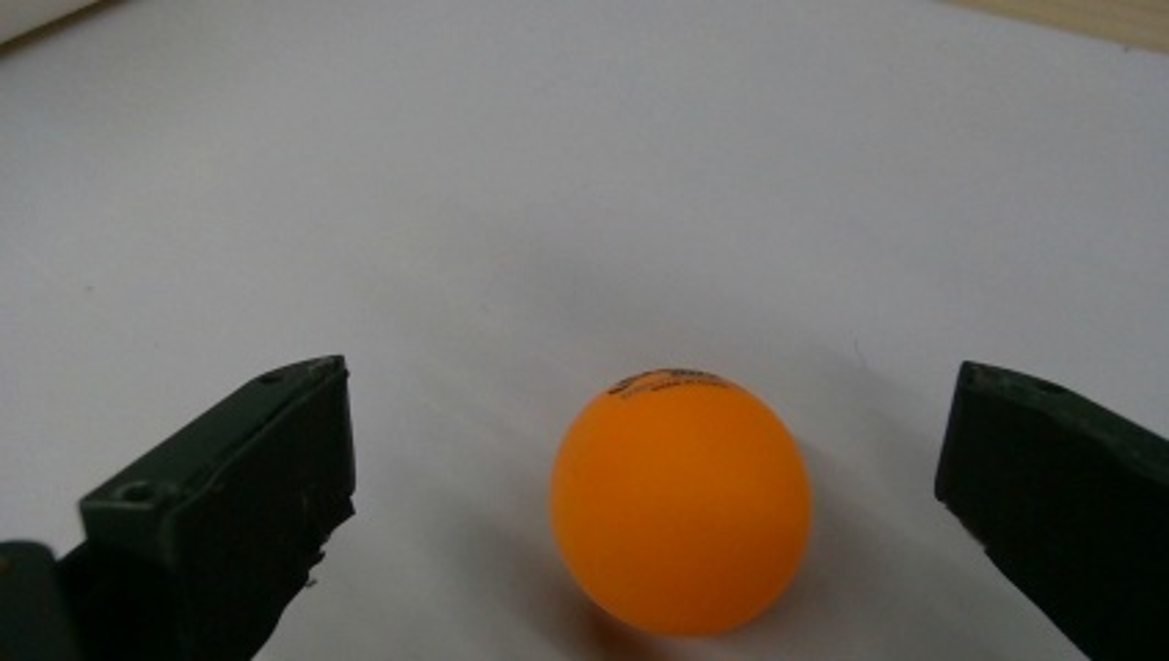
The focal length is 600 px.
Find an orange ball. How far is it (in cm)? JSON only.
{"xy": [679, 477], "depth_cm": 8.3}
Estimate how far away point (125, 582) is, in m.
0.05
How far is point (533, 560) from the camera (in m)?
0.11
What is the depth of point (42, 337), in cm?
14.4
